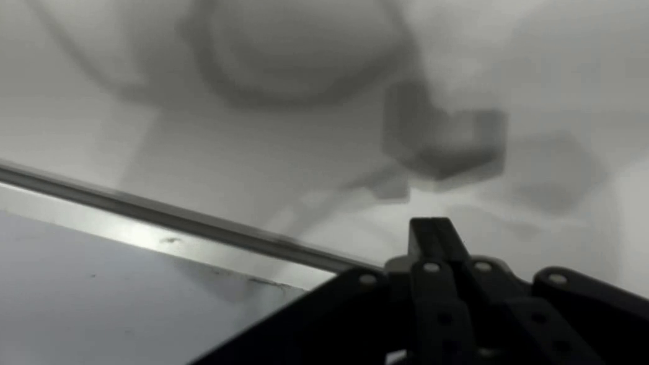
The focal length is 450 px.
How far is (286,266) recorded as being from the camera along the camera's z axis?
0.205 meters

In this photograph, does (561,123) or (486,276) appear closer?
(486,276)

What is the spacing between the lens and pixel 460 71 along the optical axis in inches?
7.49

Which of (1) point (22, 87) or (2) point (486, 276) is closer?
(2) point (486, 276)

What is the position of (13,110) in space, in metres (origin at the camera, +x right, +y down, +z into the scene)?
(-0.127, -0.029, 0.194)

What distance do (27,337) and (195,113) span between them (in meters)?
0.133

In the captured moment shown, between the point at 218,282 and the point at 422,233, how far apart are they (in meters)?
0.104

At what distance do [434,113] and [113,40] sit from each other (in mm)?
134

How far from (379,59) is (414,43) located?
0.016 metres

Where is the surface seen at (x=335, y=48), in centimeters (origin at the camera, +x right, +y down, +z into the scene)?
(0.4, -5.5, 18.8)

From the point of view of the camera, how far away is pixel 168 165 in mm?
200

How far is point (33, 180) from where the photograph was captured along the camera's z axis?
201 mm

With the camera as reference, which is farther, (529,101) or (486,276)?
(529,101)

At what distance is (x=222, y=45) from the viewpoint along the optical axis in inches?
7.39

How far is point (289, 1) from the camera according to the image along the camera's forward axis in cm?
18.4

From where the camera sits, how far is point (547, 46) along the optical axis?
0.188 m

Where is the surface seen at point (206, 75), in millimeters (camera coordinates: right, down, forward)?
(-48, -44, 191)

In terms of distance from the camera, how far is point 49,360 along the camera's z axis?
0.218 meters

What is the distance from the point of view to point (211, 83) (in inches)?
7.53

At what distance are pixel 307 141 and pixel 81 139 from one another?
9.4cm

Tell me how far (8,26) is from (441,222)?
0.183 meters
